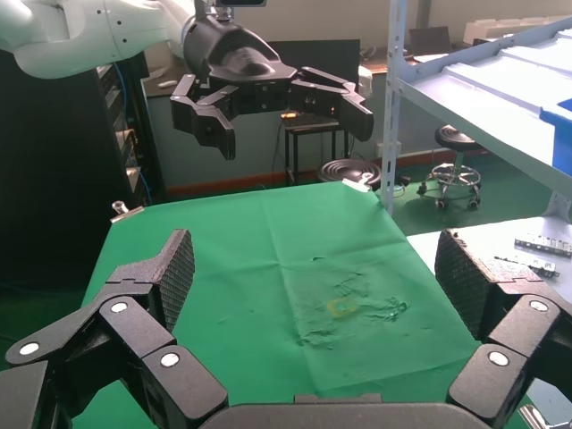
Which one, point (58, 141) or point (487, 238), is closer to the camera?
point (487, 238)

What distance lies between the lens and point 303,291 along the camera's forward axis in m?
0.653

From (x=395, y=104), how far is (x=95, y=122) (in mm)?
1380

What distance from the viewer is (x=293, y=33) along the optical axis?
2.565 m

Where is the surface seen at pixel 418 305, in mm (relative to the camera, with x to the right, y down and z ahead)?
(211, 144, 611)

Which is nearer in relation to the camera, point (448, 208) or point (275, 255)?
point (275, 255)

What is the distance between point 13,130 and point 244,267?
1.468 metres

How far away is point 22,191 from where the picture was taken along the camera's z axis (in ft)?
5.797

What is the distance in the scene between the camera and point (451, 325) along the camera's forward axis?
572 mm

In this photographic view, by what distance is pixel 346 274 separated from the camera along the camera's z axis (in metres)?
0.683

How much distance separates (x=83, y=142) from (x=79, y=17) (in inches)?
52.38

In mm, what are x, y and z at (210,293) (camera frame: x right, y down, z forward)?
(-128, 135, 664)

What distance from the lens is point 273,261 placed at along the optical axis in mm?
724

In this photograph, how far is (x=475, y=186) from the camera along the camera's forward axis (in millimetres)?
2506

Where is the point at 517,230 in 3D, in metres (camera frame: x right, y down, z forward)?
(0.572, 0.039, 0.947)

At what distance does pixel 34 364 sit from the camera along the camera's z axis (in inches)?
3.26

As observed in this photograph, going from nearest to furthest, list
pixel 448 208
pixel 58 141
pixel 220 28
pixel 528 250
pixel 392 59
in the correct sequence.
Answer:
pixel 220 28 < pixel 392 59 < pixel 528 250 < pixel 58 141 < pixel 448 208

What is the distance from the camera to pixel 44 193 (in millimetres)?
1784

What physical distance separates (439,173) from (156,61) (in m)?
1.992

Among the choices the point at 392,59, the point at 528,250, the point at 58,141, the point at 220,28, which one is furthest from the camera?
the point at 58,141

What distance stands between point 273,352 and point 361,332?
13.2cm

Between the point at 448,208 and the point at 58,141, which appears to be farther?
the point at 448,208

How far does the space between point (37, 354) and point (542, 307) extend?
12.1 cm
